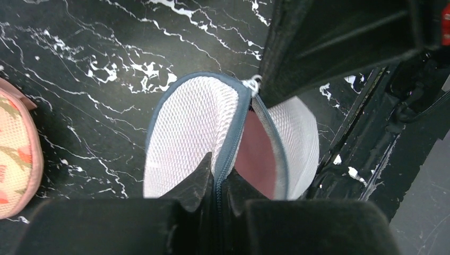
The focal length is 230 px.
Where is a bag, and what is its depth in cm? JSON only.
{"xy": [20, 152], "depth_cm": 25.6}
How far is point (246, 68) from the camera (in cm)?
32.6
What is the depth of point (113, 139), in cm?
31.1
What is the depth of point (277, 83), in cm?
13.0
